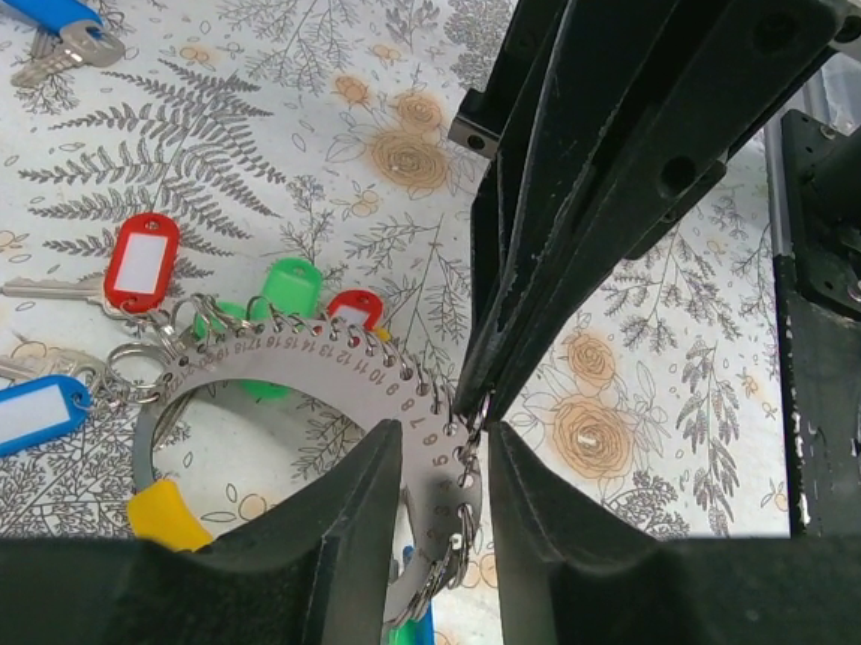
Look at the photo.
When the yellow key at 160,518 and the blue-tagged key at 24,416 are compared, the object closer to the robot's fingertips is the yellow key.
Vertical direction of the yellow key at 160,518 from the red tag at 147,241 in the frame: down
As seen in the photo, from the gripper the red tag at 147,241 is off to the left.
